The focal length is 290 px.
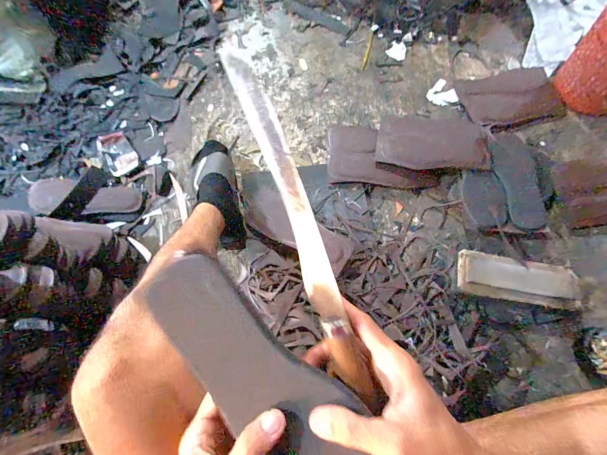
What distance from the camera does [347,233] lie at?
65.3cm

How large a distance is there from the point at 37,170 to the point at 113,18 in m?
0.484

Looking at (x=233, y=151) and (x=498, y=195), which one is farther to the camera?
(x=233, y=151)

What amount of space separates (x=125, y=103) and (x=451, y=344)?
97.6cm

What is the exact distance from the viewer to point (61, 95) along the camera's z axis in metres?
0.768

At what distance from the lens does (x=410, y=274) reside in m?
0.622

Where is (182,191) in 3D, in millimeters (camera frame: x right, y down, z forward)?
(-292, -87, 694)

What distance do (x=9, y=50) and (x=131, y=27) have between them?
303mm

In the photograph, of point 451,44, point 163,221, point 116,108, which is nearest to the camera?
point 163,221

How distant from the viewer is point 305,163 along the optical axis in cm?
72.8

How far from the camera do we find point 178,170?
2.330ft

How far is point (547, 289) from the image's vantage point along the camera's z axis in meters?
0.565

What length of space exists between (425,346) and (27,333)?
0.663 meters

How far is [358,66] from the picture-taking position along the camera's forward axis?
822 mm

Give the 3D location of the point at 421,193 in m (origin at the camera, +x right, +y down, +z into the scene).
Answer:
(0.282, -0.081, 0.684)

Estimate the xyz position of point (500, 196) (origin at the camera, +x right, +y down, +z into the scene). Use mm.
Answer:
(427, -68, 625)

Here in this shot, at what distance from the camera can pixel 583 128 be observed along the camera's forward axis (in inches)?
30.19

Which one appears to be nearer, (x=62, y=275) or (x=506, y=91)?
(x=62, y=275)

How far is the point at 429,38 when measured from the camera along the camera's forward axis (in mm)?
853

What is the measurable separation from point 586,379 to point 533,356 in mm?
91

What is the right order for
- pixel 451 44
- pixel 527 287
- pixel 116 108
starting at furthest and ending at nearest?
pixel 451 44
pixel 116 108
pixel 527 287

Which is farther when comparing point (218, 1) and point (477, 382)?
point (218, 1)

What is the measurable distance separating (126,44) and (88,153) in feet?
1.166
